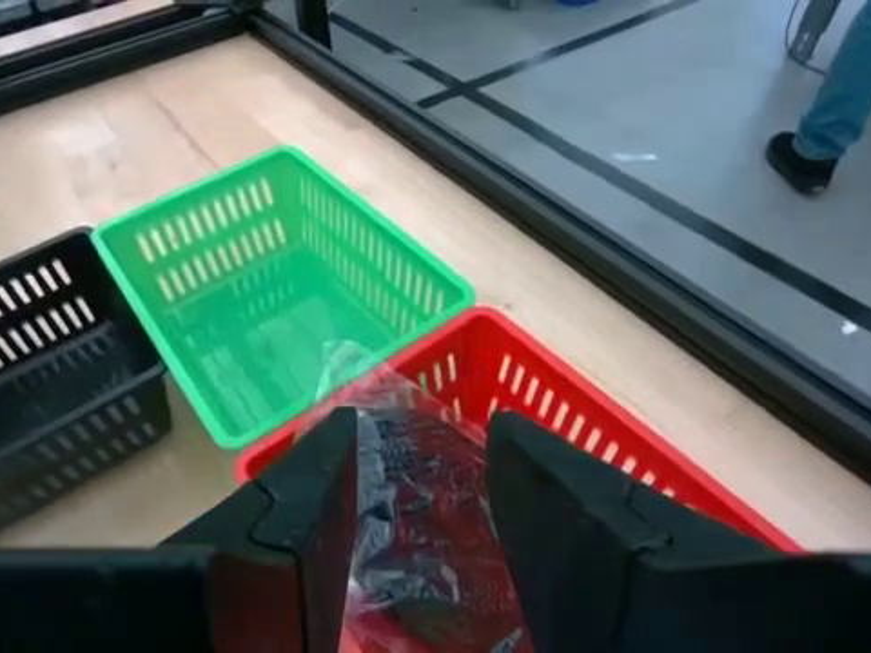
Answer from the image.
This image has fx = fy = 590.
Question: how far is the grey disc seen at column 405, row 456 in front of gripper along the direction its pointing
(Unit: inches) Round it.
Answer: Around 3 in to go.

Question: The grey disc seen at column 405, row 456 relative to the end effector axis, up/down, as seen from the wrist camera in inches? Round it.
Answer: 2 in down relative to the gripper axis.

